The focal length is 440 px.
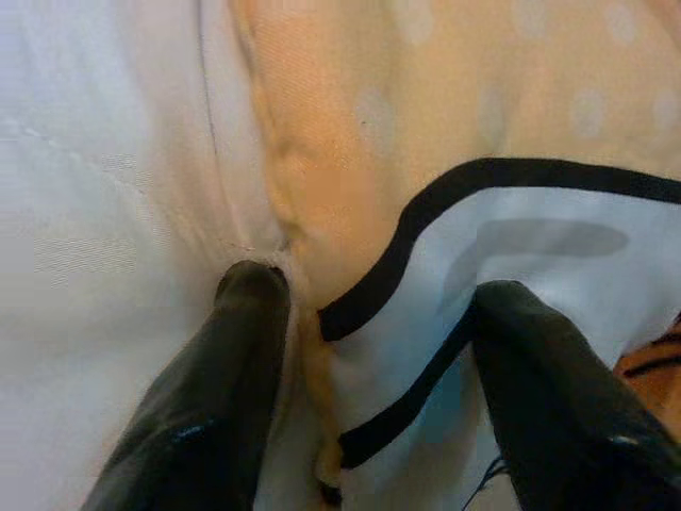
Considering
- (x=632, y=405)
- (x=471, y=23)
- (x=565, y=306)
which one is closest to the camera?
(x=632, y=405)

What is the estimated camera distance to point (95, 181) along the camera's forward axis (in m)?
0.09

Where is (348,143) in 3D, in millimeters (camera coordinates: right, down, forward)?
(1, -19, 73)

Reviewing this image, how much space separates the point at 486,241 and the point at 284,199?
0.141ft

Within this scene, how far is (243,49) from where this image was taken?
79 millimetres

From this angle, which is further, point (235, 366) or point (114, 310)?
point (114, 310)

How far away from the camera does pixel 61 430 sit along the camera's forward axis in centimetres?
8.5

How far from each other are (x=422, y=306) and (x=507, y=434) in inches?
1.08

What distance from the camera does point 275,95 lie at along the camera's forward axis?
0.249ft

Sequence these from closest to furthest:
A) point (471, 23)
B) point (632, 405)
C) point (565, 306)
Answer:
point (632, 405) < point (471, 23) < point (565, 306)

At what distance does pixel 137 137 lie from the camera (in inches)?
3.40

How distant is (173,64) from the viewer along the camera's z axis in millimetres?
84

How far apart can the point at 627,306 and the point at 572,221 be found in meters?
0.04

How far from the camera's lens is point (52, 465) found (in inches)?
3.31

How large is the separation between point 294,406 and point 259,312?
0.03 metres

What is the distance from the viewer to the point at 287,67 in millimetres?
73

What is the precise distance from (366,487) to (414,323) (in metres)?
0.04

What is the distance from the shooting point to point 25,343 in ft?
0.27

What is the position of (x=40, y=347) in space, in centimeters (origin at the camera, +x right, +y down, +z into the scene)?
(-5.8, 1.7, 8.4)

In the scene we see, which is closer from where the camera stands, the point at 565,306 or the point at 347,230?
the point at 347,230

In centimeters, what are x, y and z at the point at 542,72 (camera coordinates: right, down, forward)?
(4.1, -3.8, 8.9)

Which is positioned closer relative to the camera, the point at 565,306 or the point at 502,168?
the point at 502,168

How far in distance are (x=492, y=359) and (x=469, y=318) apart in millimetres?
11
